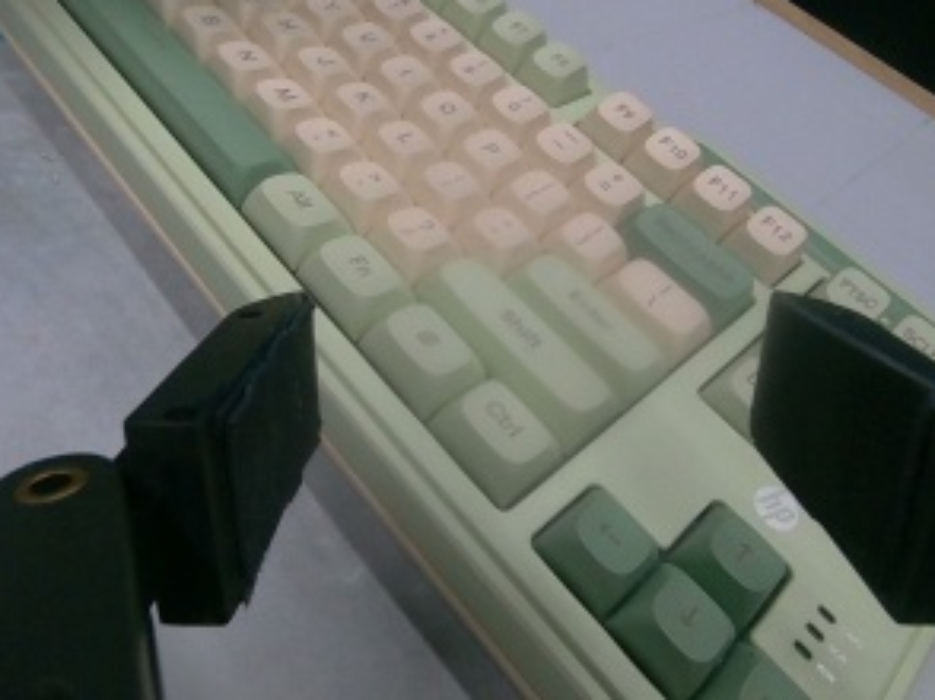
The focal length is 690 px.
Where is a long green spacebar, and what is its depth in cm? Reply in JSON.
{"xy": [236, 154], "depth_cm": 16.5}
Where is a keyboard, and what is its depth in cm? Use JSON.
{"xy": [376, 151], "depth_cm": 18.2}
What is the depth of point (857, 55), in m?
0.450
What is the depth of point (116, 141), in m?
0.174
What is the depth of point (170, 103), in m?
0.174
